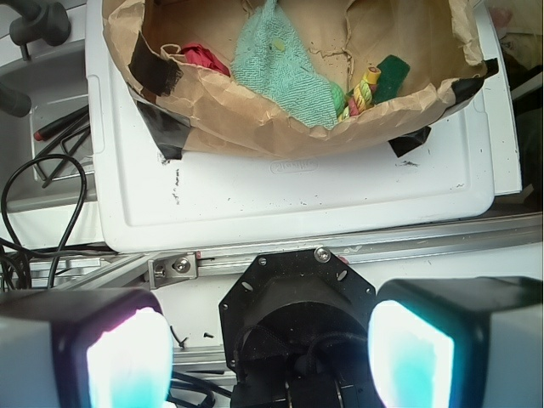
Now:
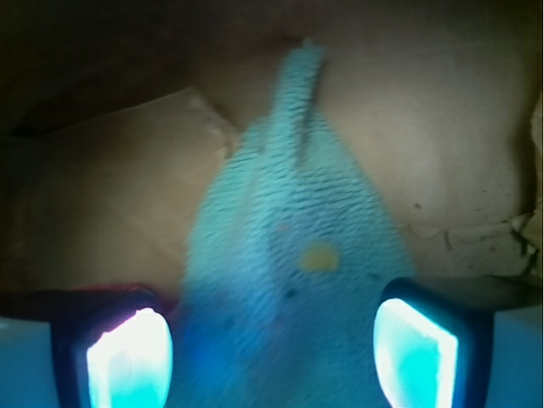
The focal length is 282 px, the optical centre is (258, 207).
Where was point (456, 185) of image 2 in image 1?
[325, 37]
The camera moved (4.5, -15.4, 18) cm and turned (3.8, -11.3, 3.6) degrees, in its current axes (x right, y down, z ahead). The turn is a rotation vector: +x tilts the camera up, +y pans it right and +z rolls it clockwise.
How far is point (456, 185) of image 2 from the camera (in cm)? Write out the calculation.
In image 1: (325, 37)
Lens distortion: too large to triangulate
Depth by eye ≈ 9.2 cm
